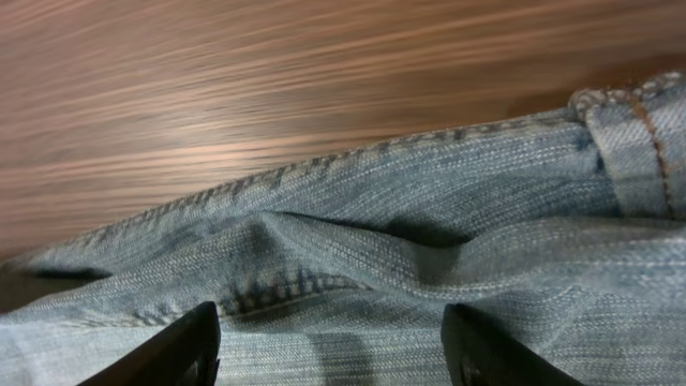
Operator: Can you see whether the spot at pixel [647, 236] or the spot at pixel [174, 222] is farther from the camera?
Robot: spot at pixel [174, 222]
Operator: Between the spot at pixel [387, 93] and the spot at pixel [659, 94], which is at greater depth?
Robot: spot at pixel [387, 93]
Operator: At what distance from the camera does the spot at pixel [463, 343] appear in inches? Digits only.
Robot: 3.2
Operator: Depth estimate for the spot at pixel [270, 167], please. (in inches) Digits only.
Robot: 4.3
Operator: camera to the spot at pixel [604, 346] distance pls
(in inches) Digits only.
Robot: 3.4
Operator: Could you tell me how far apart the spot at pixel [387, 93] and the spot at pixel [174, 222] really are in inches? Digits only.
Robot: 3.2
